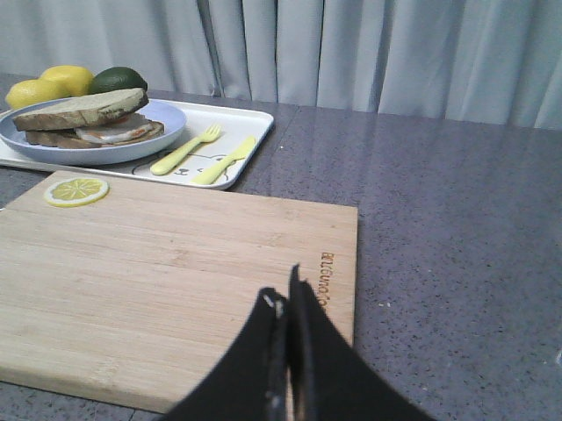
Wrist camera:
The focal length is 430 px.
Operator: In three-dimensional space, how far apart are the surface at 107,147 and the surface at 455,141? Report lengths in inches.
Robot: Roughly 19.4 inches
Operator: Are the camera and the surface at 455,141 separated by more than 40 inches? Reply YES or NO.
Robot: NO
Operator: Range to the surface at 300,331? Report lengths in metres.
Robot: Roughly 0.088 metres
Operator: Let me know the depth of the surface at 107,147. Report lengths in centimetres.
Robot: Roughly 49.2 centimetres
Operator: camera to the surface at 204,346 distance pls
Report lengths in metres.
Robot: Roughly 0.279 metres
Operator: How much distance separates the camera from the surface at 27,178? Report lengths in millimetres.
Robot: Roughly 497 millimetres
